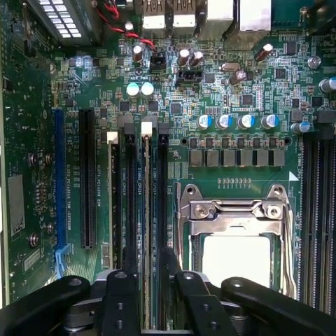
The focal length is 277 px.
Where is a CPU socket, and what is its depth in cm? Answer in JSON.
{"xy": [233, 238], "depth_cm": 17.6}
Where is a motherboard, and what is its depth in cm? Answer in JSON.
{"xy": [240, 98], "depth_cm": 17.8}
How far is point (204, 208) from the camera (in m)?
0.18
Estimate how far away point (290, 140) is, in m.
0.18
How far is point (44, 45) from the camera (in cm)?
15.7
